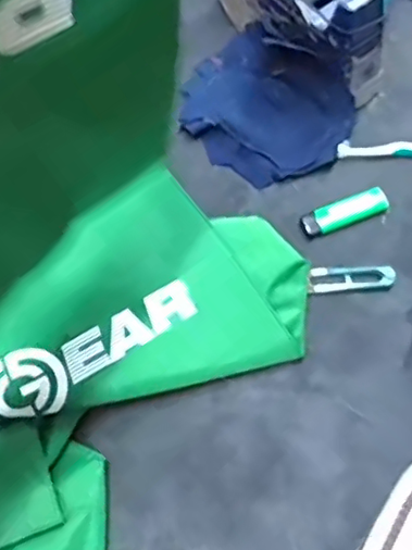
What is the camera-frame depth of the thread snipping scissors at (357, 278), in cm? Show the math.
Edges: (308, 281), (395, 279)
Physical span parallel to the image plane ≈ 7.7 cm
Span in the image = √((395 - 308)² + (281 - 279)²) = 87 px
Focal length ≈ 650 px
Distance = focal length × physical span / span in the image = 650 × 7.7 / 87 = 57.5 cm
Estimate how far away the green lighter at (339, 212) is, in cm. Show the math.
Edges: (302, 228), (387, 197)
Physical span parallel to the image plane ≈ 8.4 cm
Span in the image = √((387 - 302)² + (228 - 197)²) = 90 px
Distance = focal length × physical span / span in the image = 650 × 8.4 / 90 = 60.7 cm
